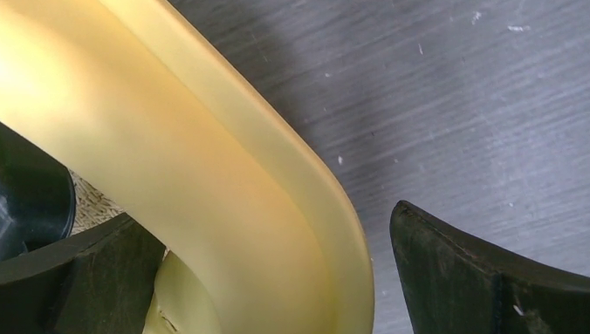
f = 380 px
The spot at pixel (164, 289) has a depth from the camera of 4.7 in.
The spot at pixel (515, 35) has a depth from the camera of 6.3 in.
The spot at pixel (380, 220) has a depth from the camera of 7.4 in.
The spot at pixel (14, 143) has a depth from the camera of 5.4 in.
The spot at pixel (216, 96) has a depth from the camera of 3.7 in.
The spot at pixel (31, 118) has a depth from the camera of 3.1 in.
